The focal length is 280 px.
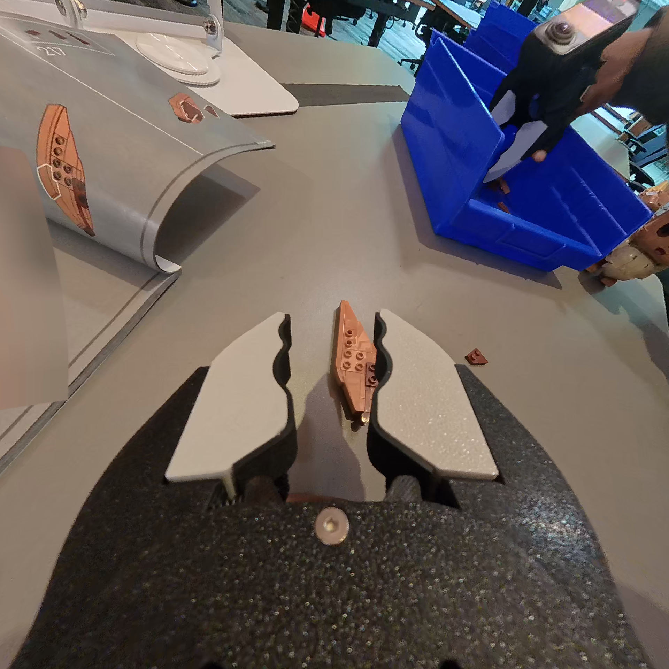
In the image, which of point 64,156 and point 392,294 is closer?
point 64,156

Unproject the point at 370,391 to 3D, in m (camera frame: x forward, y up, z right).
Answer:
(0.169, -0.034, 0.022)

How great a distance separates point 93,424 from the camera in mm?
124

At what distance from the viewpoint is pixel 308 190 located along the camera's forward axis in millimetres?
267

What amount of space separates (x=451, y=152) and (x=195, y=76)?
267 millimetres

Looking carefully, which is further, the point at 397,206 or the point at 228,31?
the point at 228,31

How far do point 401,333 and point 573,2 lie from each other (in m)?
6.493

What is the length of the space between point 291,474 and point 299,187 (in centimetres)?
24.2

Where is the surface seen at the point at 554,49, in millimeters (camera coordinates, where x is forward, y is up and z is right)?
(250, 254, 196)

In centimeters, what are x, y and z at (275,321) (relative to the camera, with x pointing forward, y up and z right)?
(11.7, 0.6, -2.5)

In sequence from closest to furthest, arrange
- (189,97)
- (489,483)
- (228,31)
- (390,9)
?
(489,483) < (189,97) < (228,31) < (390,9)

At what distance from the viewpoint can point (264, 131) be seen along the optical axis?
0.289 meters

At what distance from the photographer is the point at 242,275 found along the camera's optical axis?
0.630 ft

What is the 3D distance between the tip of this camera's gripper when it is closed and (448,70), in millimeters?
357

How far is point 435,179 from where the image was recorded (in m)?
0.319

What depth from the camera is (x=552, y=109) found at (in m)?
0.326

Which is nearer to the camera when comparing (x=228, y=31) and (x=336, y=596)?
(x=336, y=596)

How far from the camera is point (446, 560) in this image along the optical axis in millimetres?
45

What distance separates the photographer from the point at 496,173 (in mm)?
397

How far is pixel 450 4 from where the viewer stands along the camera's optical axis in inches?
116.92

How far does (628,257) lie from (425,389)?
0.467 metres

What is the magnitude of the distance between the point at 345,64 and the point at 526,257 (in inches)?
17.87

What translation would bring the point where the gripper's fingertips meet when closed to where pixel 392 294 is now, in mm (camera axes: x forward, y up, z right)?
(94, 24, 50)

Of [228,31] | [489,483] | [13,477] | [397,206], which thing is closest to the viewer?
[489,483]

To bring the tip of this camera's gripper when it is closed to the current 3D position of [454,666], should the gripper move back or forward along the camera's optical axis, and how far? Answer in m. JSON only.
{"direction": "back", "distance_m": 0.107}

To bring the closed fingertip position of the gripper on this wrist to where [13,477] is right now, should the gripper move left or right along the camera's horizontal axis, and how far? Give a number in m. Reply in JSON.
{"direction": "left", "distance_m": 0.122}

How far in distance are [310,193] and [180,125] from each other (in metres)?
0.130
